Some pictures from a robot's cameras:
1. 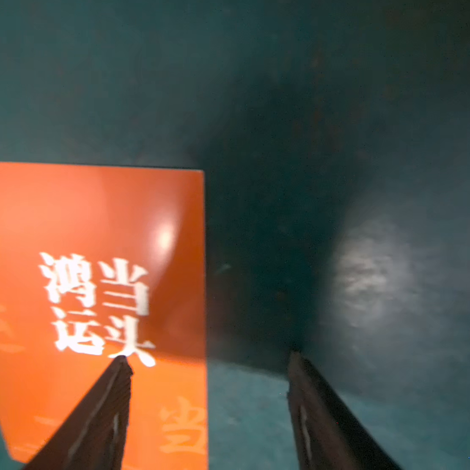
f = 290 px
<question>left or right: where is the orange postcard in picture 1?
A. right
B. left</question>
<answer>B</answer>
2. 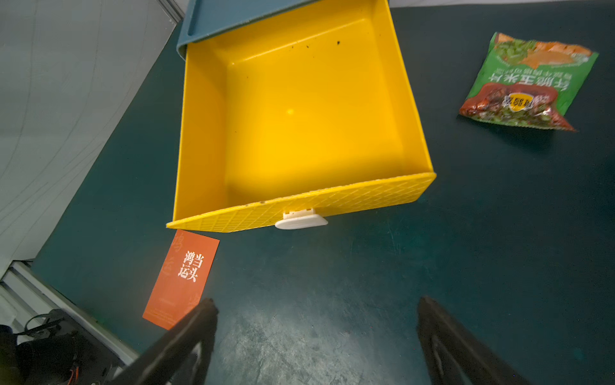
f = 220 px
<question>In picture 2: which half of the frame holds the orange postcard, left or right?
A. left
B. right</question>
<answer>A</answer>
